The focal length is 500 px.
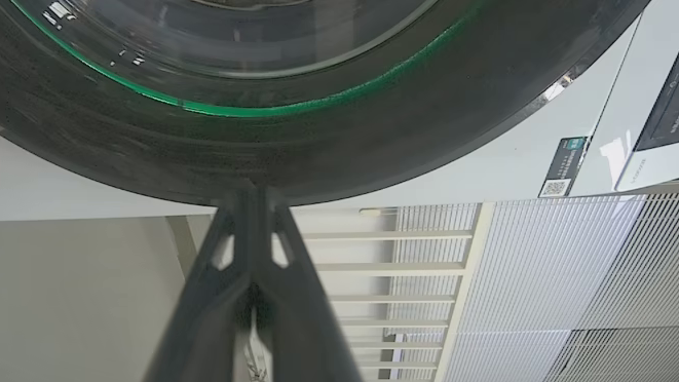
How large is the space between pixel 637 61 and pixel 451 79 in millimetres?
150

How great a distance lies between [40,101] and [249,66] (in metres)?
0.148

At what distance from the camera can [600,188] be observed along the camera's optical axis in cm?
47.1

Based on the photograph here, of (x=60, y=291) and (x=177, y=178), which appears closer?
(x=177, y=178)

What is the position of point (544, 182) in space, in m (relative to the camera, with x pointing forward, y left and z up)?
(0.469, -0.177, 0.008)

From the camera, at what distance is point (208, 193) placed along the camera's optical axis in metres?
0.384

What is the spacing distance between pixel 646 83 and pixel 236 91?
12.12 inches

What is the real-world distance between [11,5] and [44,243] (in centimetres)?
76.1

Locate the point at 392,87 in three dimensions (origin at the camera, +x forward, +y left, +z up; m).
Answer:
(0.351, -0.037, 0.071)

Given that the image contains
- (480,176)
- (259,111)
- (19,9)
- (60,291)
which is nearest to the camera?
(19,9)

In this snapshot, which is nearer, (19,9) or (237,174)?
(19,9)

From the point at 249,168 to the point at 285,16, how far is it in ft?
0.377

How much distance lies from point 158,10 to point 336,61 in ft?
0.435

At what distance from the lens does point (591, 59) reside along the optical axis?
0.326 m

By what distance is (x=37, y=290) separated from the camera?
34.24 inches

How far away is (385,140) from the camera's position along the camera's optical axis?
0.367 meters

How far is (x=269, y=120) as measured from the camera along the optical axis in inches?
14.27

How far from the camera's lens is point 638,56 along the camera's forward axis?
38.9cm

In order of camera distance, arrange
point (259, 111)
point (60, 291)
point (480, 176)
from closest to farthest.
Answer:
point (259, 111)
point (480, 176)
point (60, 291)

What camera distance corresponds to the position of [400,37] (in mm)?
335

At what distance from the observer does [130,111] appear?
33.8 centimetres

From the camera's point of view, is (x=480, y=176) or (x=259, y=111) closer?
(x=259, y=111)

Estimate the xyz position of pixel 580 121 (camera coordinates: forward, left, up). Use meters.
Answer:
(0.427, -0.190, 0.056)
